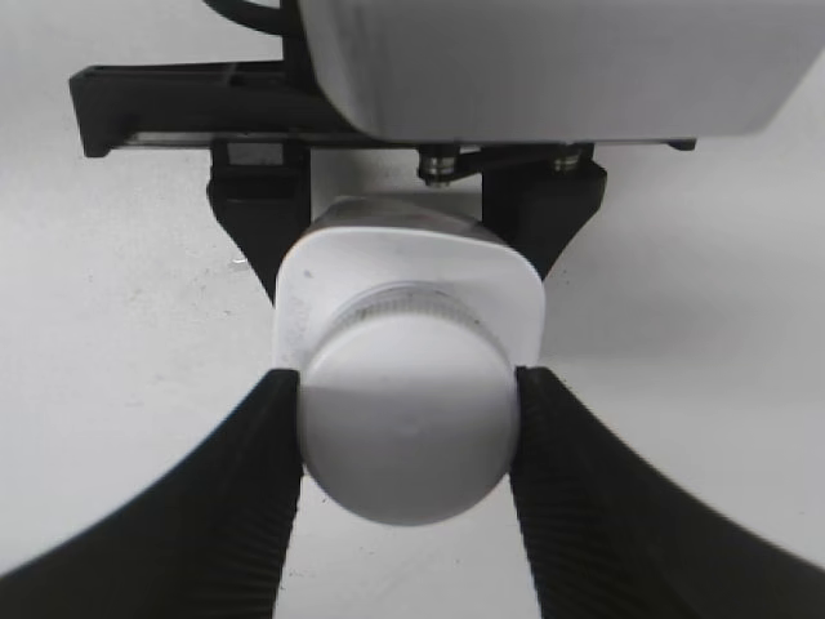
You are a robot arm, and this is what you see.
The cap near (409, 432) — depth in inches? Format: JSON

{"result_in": 4.2}

